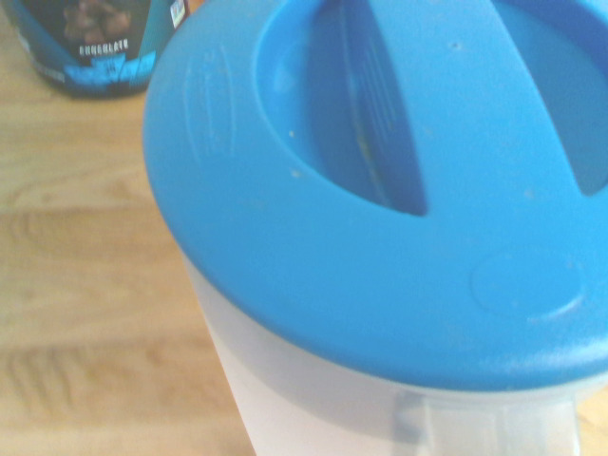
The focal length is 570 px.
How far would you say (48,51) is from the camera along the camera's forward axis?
0.385 meters

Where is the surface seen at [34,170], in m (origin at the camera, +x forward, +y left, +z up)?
(0.398, 0.185, 0.036)

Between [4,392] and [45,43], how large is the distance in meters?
0.219

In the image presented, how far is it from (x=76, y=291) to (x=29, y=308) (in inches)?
1.07

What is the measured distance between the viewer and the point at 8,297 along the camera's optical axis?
349 mm

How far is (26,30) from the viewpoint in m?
0.376

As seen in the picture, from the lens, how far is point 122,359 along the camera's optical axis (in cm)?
33.2

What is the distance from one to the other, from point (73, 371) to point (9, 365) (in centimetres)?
3.6

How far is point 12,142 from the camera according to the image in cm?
40.9

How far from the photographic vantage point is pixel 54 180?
39.4cm

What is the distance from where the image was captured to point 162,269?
1.190 ft

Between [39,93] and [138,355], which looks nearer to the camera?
[138,355]

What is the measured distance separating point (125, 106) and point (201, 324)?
0.605ft

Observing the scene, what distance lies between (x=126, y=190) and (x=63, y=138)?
67mm

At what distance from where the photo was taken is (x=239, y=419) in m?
0.317

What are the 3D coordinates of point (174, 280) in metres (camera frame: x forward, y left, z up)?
(0.359, 0.081, -0.036)

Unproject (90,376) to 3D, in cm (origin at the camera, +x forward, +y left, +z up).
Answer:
(32.6, 12.0, -8.6)

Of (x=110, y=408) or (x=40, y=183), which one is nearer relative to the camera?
(x=110, y=408)

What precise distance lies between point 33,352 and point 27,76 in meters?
0.223

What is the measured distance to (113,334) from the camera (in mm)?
339
